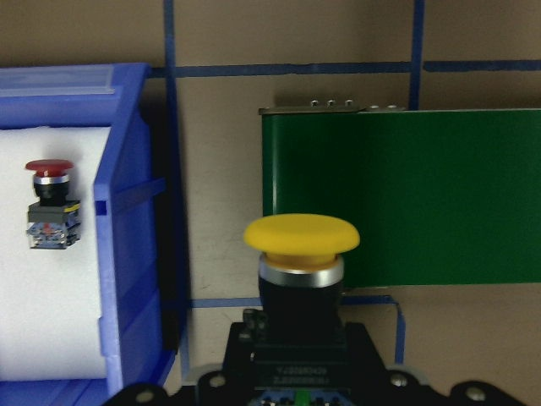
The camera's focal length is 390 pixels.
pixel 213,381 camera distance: 4 inches
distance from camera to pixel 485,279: 14 inches
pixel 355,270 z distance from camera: 14 inches
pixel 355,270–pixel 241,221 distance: 5 inches
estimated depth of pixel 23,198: 15 inches
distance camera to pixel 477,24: 15 inches
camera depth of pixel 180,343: 17 inches
